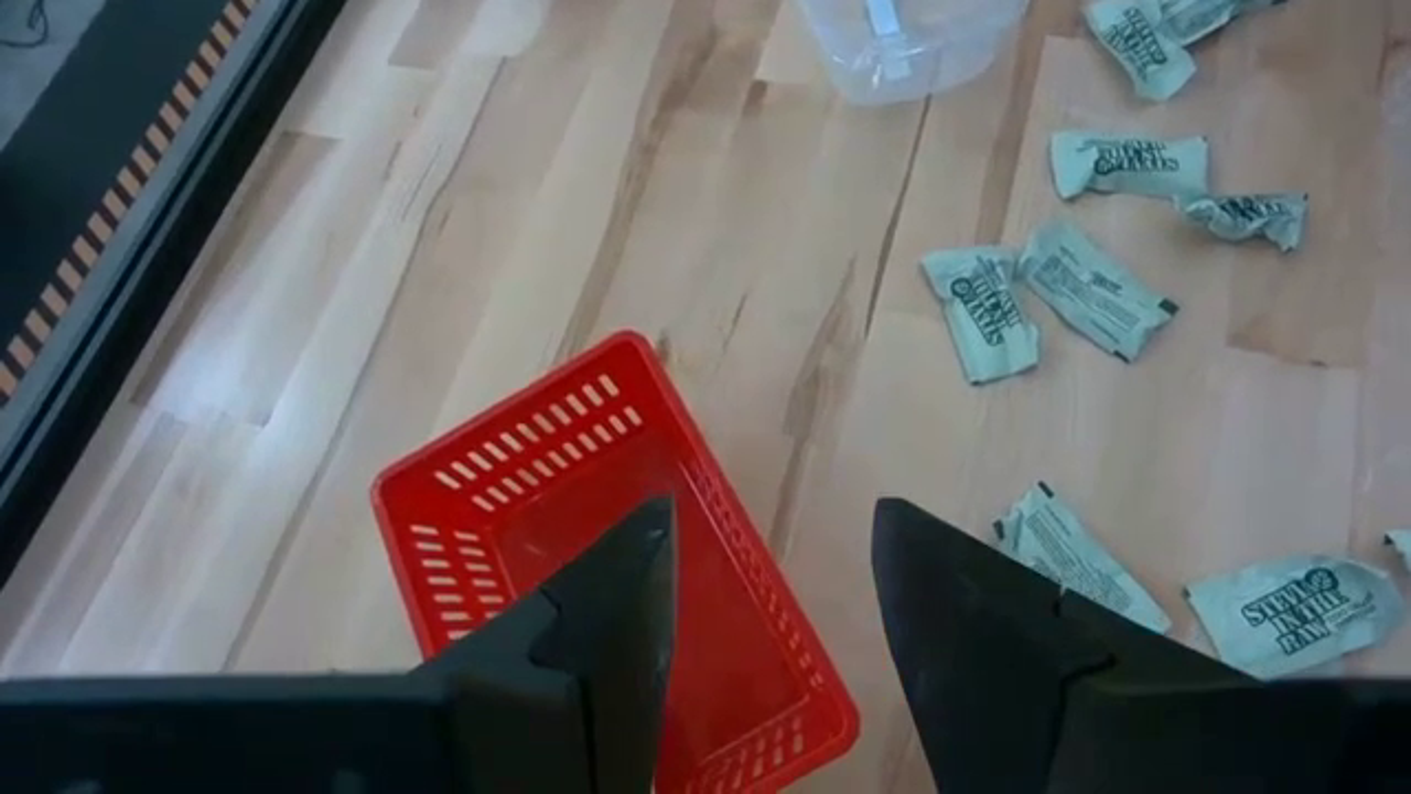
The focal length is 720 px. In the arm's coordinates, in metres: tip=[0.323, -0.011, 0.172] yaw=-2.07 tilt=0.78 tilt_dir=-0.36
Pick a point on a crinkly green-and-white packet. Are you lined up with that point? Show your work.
Crinkly green-and-white packet: pixel (1110, 164)
Where the gripper would land if lowered straight down: (799, 622)
Offset right in the picture ≈ 0.138 m
Offset up in the picture ≈ 0.186 m
Picture right, in the arm's axes = (cos(yaw), sin(yaw)) = (cos(-2.07), sin(-2.07)) = (-0.479, -0.878)
Picture up, in the arm's axes = (-sin(yaw), cos(yaw)) = (0.878, -0.479)
Move = offset right * picture right + offset up * picture up = 0.138 * (-0.479, -0.878) + 0.186 * (0.878, -0.479) = (0.097, -0.210) m
Target = tip + move = (0.323, -0.011) + (0.097, -0.210) = (0.420, -0.221) m
Length of the move = sqrt(0.097^2 + (-0.210)^2) = 0.231 m
Lined up (within 0.02 m)? 0.231 >= 0.02, so no
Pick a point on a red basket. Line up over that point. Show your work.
Red basket: pixel (497, 503)
Where the gripper would land if lowered straight down: (799, 622)
Offset right in the picture ≈ -0.121 m
Offset up in the picture ≈ 0.056 m
Picture right, in the arm's axes = (cos(yaw), sin(yaw)) = (cos(-2.07), sin(-2.07)) = (-0.479, -0.878)
Picture up, in the arm's axes = (-sin(yaw), cos(yaw)) = (0.878, -0.479)
Move = offset right * picture right + offset up * picture up = -0.121 * (-0.479, -0.878) + 0.056 * (0.878, -0.479) = (0.107, 0.079) m
Target = tip + move = (0.323, -0.011) + (0.107, 0.079) = (0.430, 0.068) m
Length of the move = sqrt(0.107^2 + 0.079^2) = 0.133 m
Already lined up (within 0.02 m)? 0.133 >= 0.02, so no
